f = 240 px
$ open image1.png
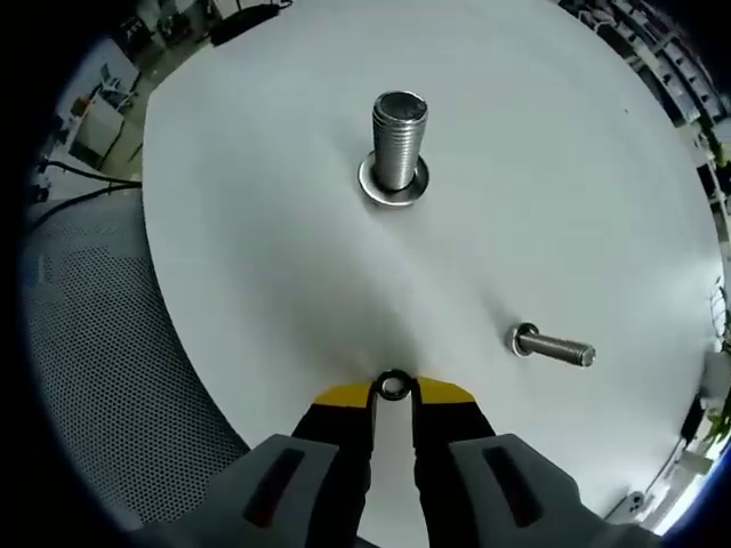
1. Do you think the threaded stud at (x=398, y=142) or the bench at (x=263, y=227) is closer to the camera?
The threaded stud
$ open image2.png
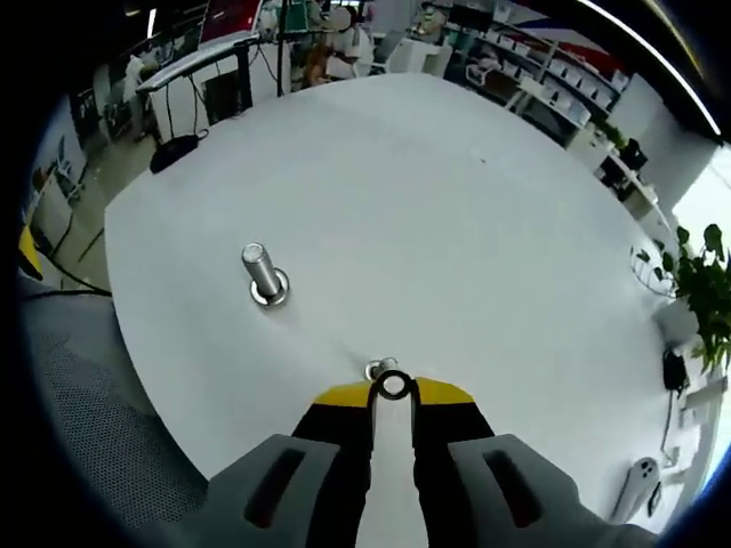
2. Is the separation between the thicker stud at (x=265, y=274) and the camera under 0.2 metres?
Yes
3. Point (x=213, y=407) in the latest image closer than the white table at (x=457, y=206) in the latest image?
Yes
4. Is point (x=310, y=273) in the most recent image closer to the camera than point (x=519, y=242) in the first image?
No
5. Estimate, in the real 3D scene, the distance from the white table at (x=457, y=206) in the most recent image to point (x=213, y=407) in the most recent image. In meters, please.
Roughly 0.361 metres
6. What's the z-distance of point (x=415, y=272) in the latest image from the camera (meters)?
Roughly 0.245 metres
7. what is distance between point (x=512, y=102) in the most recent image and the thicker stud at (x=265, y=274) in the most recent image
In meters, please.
Roughly 3.294 metres
